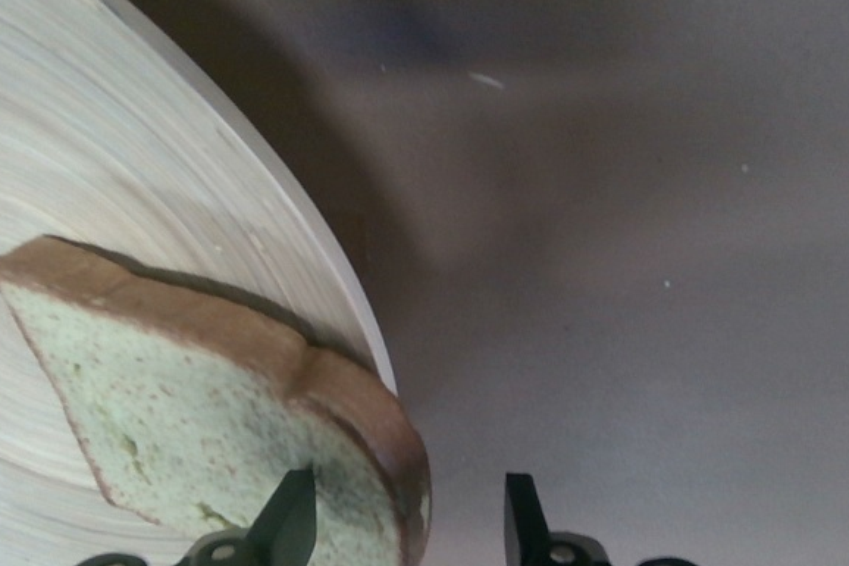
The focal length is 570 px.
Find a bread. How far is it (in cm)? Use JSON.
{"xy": [194, 397], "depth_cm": 15.4}
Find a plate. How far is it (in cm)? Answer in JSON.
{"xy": [113, 147], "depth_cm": 14.8}
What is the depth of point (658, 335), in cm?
18.2
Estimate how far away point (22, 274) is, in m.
0.16
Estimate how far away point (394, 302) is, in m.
0.19
